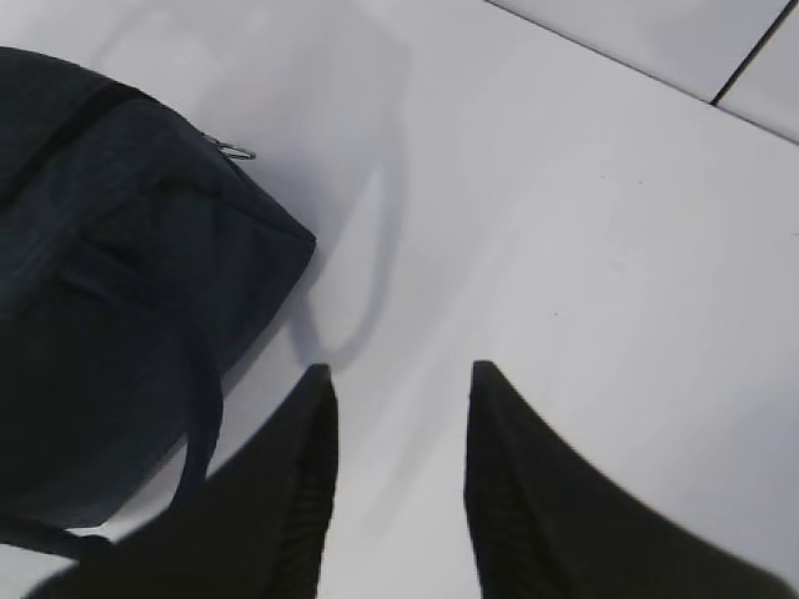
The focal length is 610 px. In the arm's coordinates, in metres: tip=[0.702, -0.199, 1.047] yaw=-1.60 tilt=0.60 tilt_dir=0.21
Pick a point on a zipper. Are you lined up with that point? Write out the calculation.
Zipper: pixel (115, 94)
Spot straight below the gripper: (456, 380)
Gap right in the image ≈ -0.140 m
Gap up in the image ≈ 0.129 m
Image right, in the arm's axes = (cos(yaw), sin(yaw)) = (cos(-1.60), sin(-1.60)) = (-0.029, -1.000)
Image up, in the arm's axes = (-sin(yaw), cos(yaw)) = (1.000, -0.029)
Move = gap right * image right + gap up * image up = -0.140 * (-0.029, -1.000) + 0.129 * (1.000, -0.029) = (0.133, 0.136) m
Target = tip + move = (0.702, -0.199) + (0.133, 0.136) = (0.835, -0.063) m
Distance to move = sqrt(0.133^2 + 0.136^2) = 0.190 m
Lined up (within 0.02 m)? 0.190 >= 0.02, so no
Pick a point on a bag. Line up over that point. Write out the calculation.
Bag: pixel (151, 261)
Spot straight below the gripper: (456, 380)
Gap right in the image ≈ -0.122 m
Gap up in the image ≈ 0.054 m
Image right, in the arm's axes = (cos(yaw), sin(yaw)) = (cos(-1.60), sin(-1.60)) = (-0.029, -1.000)
Image up, in the arm's axes = (-sin(yaw), cos(yaw)) = (1.000, -0.029)
Move = gap right * image right + gap up * image up = -0.122 * (-0.029, -1.000) + 0.054 * (1.000, -0.029) = (0.058, 0.120) m
Target = tip + move = (0.702, -0.199) + (0.058, 0.120) = (0.760, -0.079) m
Distance to move = sqrt(0.058^2 + 0.120^2) = 0.133 m
Lined up to begin with (within 0.02 m)? 0.133 >= 0.02, so no
